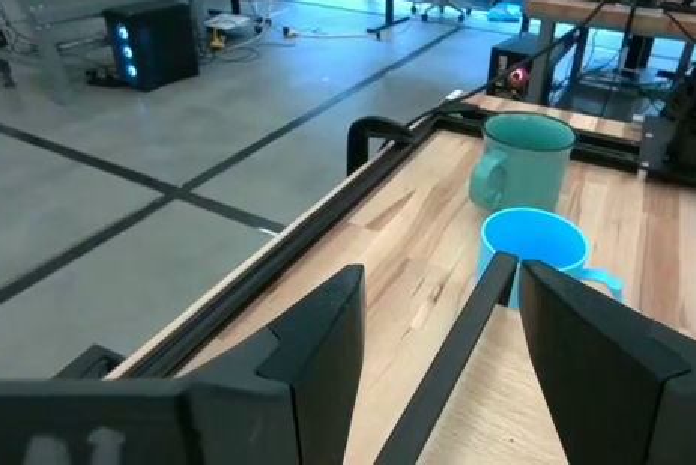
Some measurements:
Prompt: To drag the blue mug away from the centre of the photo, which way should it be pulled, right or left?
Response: right

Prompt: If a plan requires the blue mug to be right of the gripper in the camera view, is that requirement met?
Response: yes

